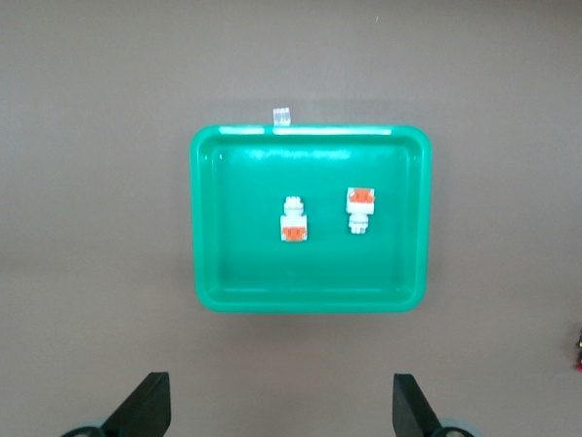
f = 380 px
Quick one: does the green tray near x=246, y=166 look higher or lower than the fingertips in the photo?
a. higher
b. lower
a.
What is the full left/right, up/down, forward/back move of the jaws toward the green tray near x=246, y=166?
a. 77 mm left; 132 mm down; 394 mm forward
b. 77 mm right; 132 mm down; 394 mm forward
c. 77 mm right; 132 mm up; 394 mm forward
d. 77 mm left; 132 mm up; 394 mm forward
d.
